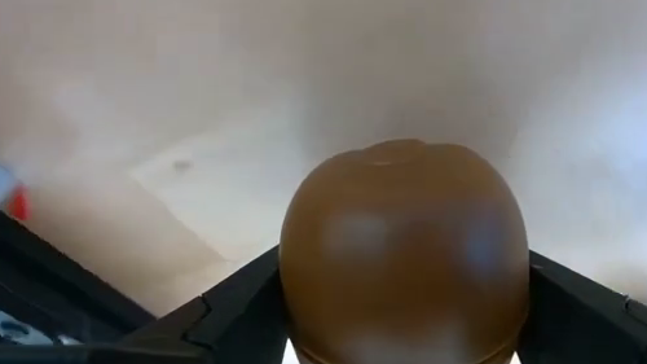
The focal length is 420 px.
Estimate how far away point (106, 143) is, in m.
0.11
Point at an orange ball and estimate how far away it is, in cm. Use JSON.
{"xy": [404, 255], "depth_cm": 7.4}
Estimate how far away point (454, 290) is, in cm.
7.5
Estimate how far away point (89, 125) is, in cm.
10.5
